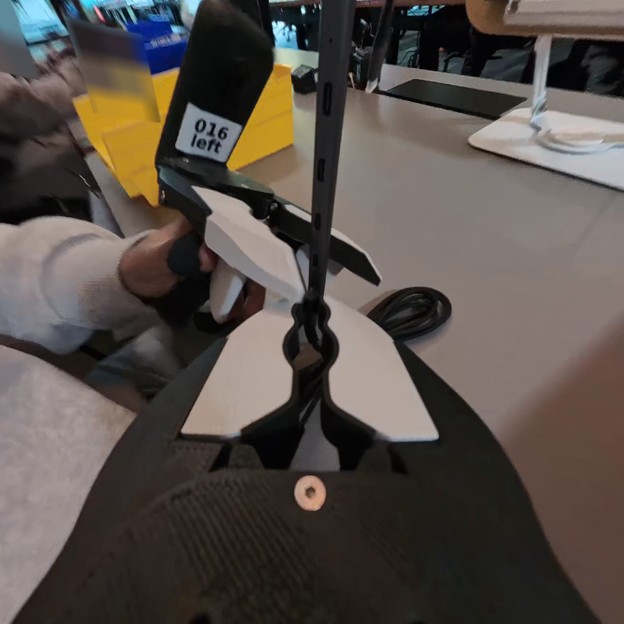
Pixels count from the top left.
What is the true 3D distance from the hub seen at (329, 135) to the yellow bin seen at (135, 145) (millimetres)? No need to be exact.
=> Measured point to point, the hub seen at (329, 135) and the yellow bin seen at (135, 145) are 363 mm apart.
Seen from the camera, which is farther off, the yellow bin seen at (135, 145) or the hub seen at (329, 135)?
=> Looking at the yellow bin seen at (135, 145) and the hub seen at (329, 135), the one further back is the yellow bin.
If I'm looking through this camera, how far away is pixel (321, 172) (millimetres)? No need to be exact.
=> The camera sees pixel (321, 172) at a depth of 94 mm.
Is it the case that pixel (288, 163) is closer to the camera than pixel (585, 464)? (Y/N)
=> N
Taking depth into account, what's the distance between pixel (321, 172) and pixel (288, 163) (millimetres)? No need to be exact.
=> Pixel (288, 163) lies at a distance from pixel (321, 172) of about 392 mm.
